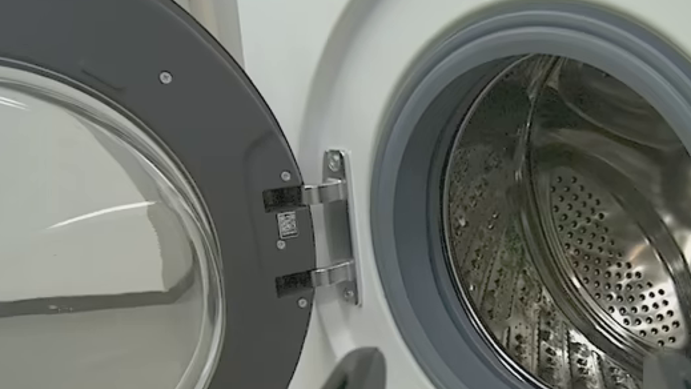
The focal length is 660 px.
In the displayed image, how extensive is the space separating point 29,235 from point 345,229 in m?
0.232

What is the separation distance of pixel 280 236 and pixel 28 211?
0.569ft

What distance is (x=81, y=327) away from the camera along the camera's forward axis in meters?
0.486

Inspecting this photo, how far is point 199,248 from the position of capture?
0.517m

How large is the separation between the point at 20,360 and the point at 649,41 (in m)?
0.443

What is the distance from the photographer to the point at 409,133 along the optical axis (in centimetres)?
52.4

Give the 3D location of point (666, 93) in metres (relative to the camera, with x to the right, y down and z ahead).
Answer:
(0.179, -0.059, 0.357)

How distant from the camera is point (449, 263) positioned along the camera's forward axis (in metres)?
0.611

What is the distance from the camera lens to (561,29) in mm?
404

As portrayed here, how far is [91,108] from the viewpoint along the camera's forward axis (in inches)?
19.09

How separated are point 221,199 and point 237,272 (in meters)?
0.057

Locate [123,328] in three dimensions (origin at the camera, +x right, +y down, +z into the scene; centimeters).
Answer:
(-15.5, 9.7, 49.9)

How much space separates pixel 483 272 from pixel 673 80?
297 mm

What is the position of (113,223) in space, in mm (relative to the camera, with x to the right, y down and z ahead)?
(-153, 23, 490)

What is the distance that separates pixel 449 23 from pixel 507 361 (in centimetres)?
29.6

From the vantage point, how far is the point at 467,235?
2.003 ft

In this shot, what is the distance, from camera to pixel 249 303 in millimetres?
547

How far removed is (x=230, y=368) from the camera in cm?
54.1
